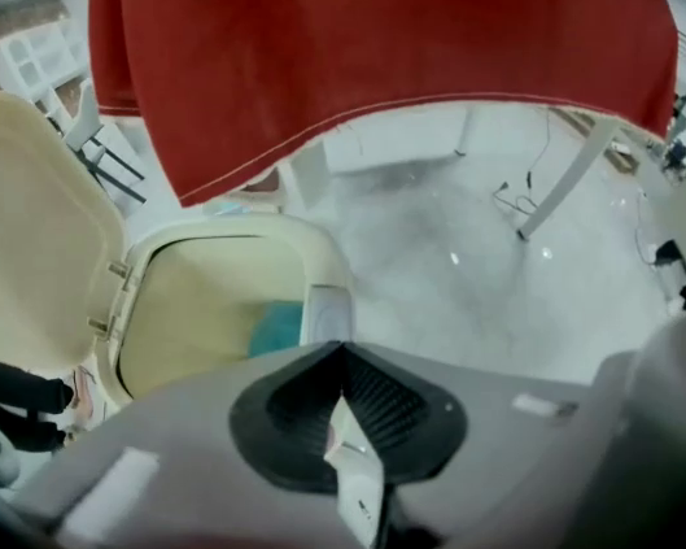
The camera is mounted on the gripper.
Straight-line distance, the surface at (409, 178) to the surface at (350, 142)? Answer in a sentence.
A string stretched from the surface at (409, 178) to the surface at (350, 142) would measure 11.2 inches.
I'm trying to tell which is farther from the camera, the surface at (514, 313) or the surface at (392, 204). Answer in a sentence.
Seen from the camera, of the surface at (514, 313) and the surface at (392, 204) the further one is the surface at (392, 204).
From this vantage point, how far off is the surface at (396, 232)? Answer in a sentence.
As far as I can tell, the surface at (396, 232) is 24.0 inches from the camera.
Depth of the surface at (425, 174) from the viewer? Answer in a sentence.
The surface at (425, 174) sits 27.7 inches from the camera.
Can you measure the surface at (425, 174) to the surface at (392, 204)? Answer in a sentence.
A straight line from the surface at (425, 174) to the surface at (392, 204) would be 9.2 inches long.
